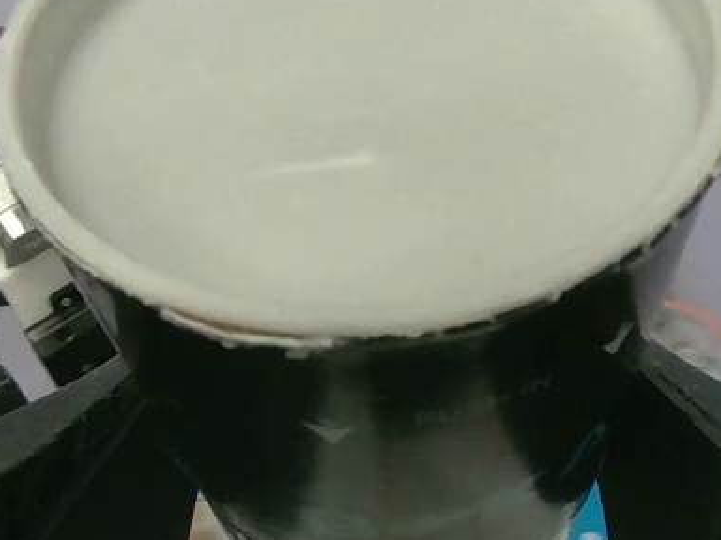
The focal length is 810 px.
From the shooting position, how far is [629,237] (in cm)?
6.3

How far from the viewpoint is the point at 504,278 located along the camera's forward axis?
6.3 centimetres

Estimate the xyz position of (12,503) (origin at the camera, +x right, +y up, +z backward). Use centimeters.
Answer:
(-3.0, -2.0, -7.3)

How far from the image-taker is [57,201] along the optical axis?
71 millimetres

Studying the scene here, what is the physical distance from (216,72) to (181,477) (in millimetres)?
62

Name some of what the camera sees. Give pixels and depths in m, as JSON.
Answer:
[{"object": "white cap", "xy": [368, 117], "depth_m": 0.080}]

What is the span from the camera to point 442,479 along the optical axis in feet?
0.267

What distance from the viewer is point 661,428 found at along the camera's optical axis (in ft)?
0.324

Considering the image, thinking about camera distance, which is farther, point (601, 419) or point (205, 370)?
point (601, 419)

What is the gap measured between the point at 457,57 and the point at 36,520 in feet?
0.199

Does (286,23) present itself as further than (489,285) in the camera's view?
Yes

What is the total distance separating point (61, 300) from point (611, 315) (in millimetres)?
261

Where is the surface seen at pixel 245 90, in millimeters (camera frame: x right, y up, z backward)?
(-12, 19, -84)

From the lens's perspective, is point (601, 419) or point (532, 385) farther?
point (601, 419)

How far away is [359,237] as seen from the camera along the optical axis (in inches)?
2.85

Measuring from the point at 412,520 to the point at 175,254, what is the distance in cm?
3.9

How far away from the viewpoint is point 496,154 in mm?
76

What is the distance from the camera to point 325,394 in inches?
2.69
